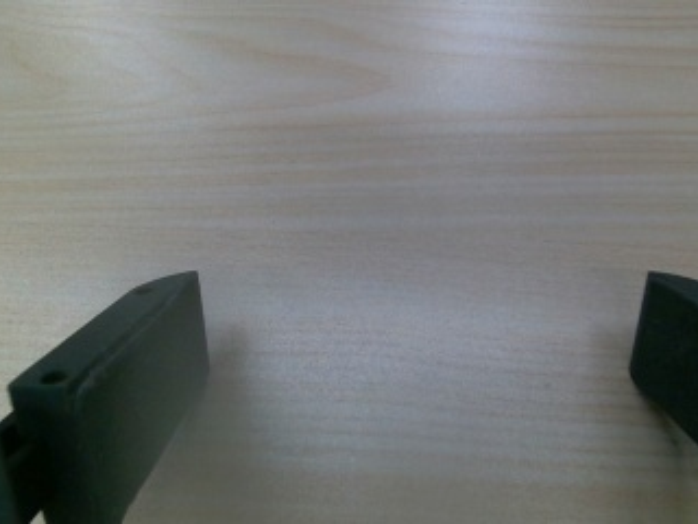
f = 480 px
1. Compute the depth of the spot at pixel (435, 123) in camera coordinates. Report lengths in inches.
5.1 in
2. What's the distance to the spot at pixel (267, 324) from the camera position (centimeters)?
10.5 cm
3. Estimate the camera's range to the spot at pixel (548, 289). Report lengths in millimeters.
106 mm
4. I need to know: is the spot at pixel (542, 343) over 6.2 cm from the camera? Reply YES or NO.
YES
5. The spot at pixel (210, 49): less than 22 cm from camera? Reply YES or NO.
YES
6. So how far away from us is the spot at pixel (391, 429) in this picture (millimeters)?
94 mm
